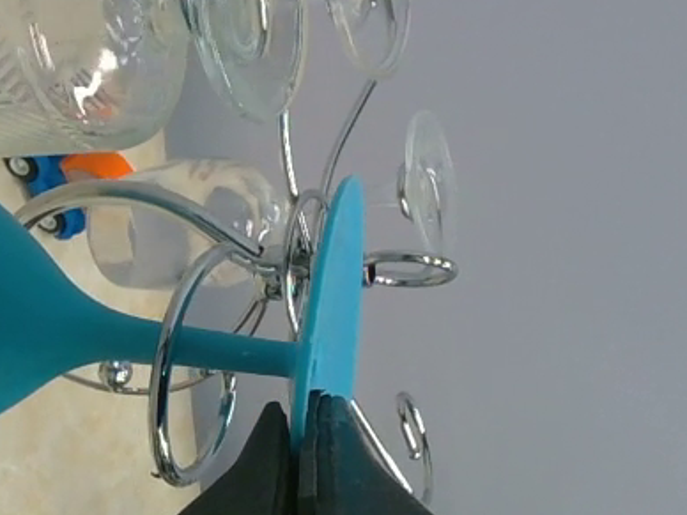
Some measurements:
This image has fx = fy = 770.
The camera's distance to point [625, 471] comes out to 73.7 cm.
Going straight from point [625, 471] to point [429, 202] covers 49.9 cm.
Of point [429, 202] and point [454, 507], the camera is closer to point [429, 202].
Looking at point [91, 137] and point [599, 220], the one further back is point [599, 220].
In camera coordinates, point [39, 7] has a depth of 19.0 cm.
Looking through the camera, point [521, 61] is about 74.3 cm away.
The Euclidean distance from point [91, 137] to point [454, 507] measures 68.0 cm.
The Euclidean distance from point [39, 7] to point [599, 220] measures 62.4 cm.
